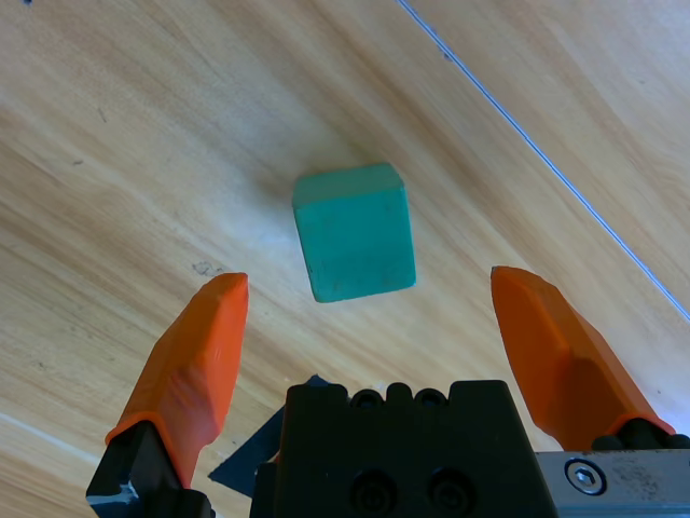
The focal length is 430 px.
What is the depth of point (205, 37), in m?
0.16
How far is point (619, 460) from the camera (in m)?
0.07
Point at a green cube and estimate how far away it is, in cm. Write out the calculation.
Location: (350, 210)
Edges: (300, 242), (408, 222)
Span in pixels = sqrt((408 - 300)^2 + (242 - 222)^2) = 110 px
Real span: about 3.9 cm
Depth = focal length * real span / span in pixels = 430 * 3.9 / 110 = 15.2 cm
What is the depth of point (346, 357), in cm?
22.4
